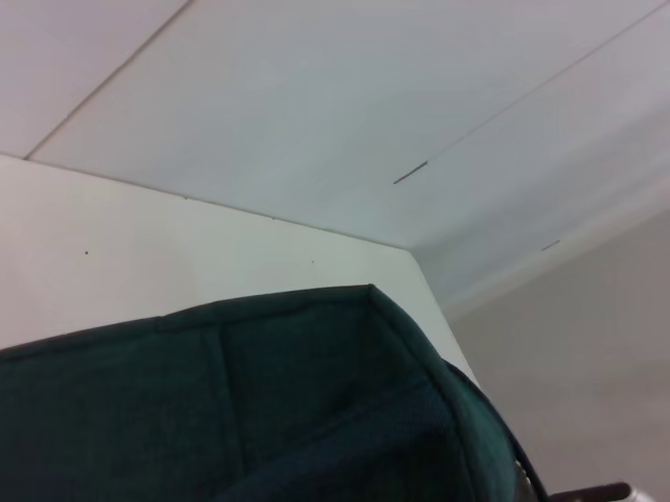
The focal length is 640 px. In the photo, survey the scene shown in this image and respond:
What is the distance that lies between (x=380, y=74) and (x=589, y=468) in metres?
1.305

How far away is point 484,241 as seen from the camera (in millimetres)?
1053

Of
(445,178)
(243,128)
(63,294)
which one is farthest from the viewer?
(445,178)

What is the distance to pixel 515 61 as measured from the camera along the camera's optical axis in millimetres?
550

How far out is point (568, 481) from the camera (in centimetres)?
149.7

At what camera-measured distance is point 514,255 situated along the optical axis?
123.2 centimetres

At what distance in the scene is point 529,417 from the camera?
153.7cm

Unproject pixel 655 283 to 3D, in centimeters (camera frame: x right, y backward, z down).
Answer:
(73.0, -143.7, 6.7)

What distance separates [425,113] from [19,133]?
0.332 meters

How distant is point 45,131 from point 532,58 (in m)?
0.396

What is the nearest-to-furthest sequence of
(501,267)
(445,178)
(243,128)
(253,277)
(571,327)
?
(243,128) < (253,277) < (445,178) < (501,267) < (571,327)

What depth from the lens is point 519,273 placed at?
1.413 metres

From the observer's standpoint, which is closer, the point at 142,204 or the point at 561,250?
the point at 142,204

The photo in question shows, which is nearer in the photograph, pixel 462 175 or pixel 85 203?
pixel 85 203

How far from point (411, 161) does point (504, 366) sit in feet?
3.417

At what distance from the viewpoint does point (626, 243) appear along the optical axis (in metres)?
1.460

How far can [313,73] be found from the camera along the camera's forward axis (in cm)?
45.1

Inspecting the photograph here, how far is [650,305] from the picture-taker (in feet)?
4.724

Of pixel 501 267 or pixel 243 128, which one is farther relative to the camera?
pixel 501 267

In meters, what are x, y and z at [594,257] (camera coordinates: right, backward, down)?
(0.614, -1.485, 0.009)

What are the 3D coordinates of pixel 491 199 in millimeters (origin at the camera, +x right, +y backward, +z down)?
(221, -867, -74)

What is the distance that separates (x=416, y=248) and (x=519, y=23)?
47.7cm
